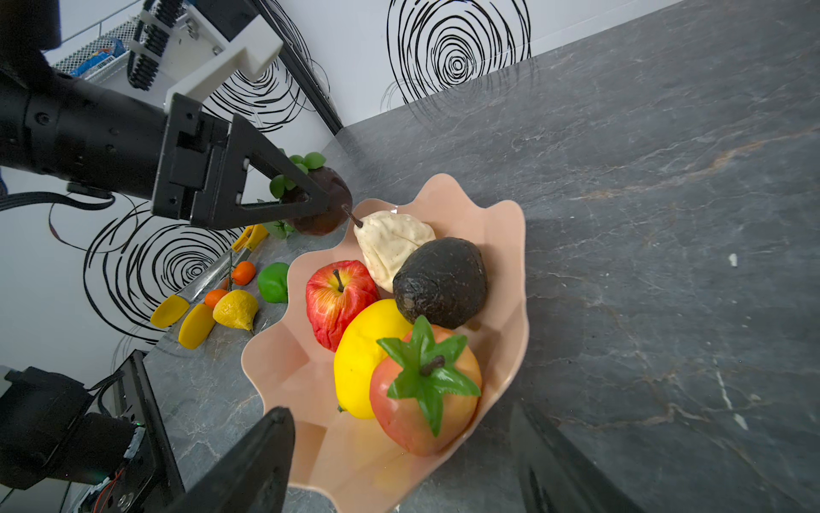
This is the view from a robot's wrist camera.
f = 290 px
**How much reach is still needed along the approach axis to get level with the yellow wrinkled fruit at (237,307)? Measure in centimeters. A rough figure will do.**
Approx. 27 cm.

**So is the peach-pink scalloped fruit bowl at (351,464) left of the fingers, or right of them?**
Left.

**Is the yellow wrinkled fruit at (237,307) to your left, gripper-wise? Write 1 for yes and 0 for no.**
1

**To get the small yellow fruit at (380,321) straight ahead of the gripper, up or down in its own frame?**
Move the gripper down.

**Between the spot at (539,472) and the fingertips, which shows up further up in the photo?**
In the photo, the fingertips appear further up.

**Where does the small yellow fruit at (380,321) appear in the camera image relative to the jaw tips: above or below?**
In the camera image, the small yellow fruit at (380,321) is above the jaw tips.

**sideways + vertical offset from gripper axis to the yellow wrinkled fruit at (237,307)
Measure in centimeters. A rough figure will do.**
You'd move 22 cm left and 16 cm down.

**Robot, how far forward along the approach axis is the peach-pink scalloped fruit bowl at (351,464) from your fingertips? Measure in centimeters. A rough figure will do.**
Roughly 4 cm ahead of the tips.

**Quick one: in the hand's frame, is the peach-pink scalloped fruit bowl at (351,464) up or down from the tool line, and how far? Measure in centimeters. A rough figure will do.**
Move 9 cm down.

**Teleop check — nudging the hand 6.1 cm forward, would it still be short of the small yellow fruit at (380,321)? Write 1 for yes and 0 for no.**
1

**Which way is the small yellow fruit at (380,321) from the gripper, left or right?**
Looks like left.

